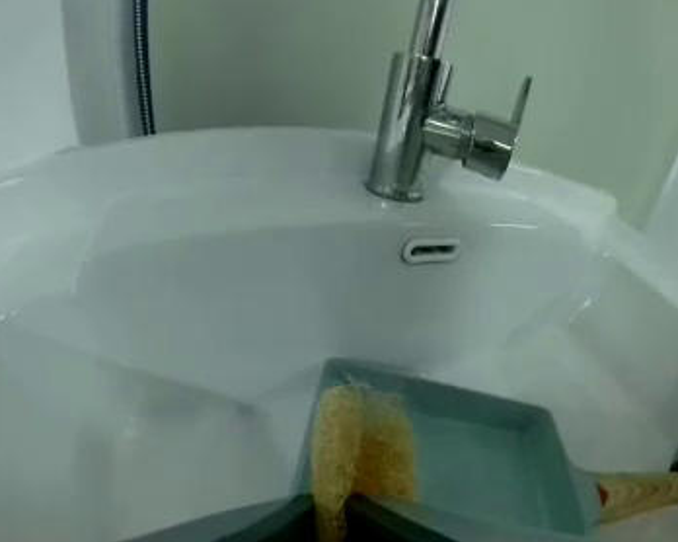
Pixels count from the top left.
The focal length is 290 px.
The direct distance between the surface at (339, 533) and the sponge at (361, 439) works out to 0.036 metres.
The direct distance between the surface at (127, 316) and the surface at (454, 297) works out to 0.243 metres.
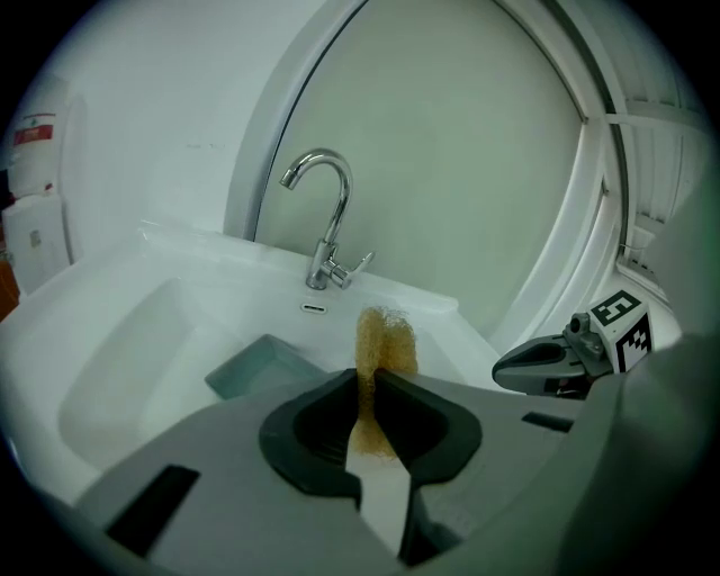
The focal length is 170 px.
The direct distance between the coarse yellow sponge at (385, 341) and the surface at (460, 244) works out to 0.733 metres.
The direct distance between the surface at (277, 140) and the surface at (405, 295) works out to 0.594 metres.
